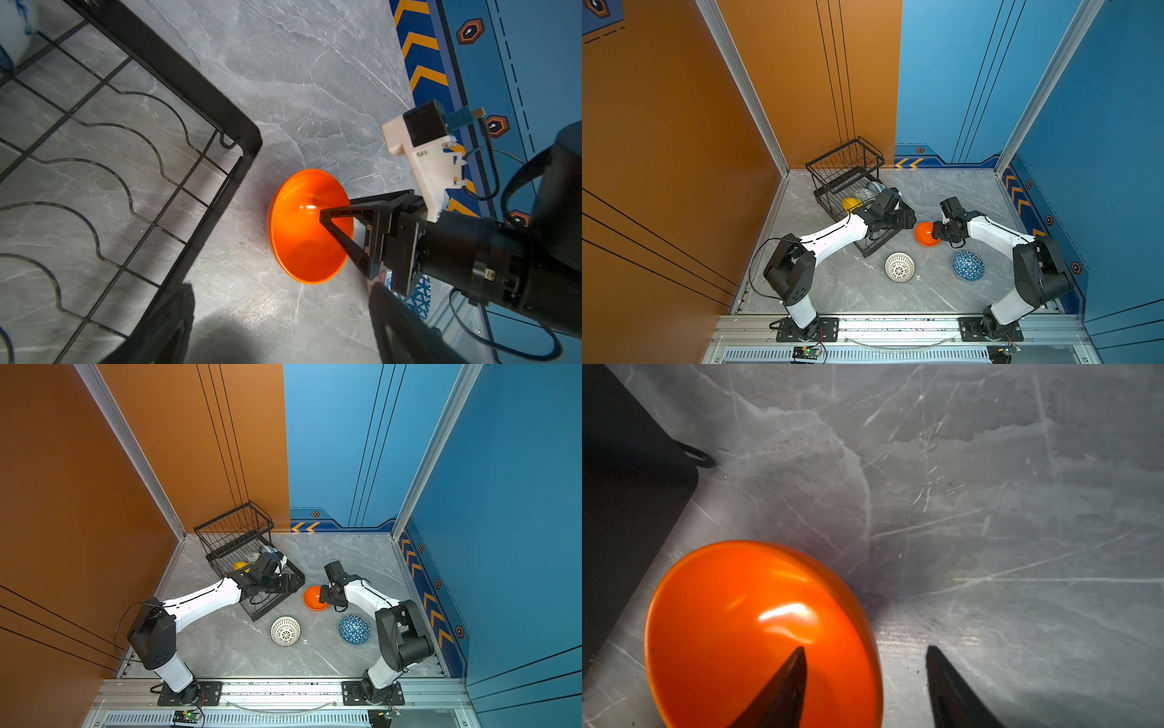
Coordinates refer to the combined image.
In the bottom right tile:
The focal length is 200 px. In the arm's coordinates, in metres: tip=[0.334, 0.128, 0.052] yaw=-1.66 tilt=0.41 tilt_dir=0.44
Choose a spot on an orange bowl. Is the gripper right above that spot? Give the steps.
Orange bowl: pixel (739, 631)
Going straight down, the gripper lands at: (876, 616)
Gap right in the picture ≈ -0.076 m
Gap up in the picture ≈ -0.003 m
Picture right, in the arm's axes = (cos(yaw), sin(yaw)) = (cos(-1.66), sin(-1.66)) = (-0.089, -0.996)
Picture up, in the arm's axes = (-sin(yaw), cos(yaw)) = (0.996, -0.089)
Move = gap right * picture right + gap up * picture up = -0.076 * (-0.089, -0.996) + (-0.003) * (0.996, -0.089) = (0.004, 0.076) m
Goal = tip + move = (0.334, 0.128) + (0.004, 0.076) = (0.338, 0.204) m
Length of the move = sqrt(0.004^2 + 0.076^2) = 0.076 m
Lined up (within 0.02 m)? 0.076 >= 0.02, so no
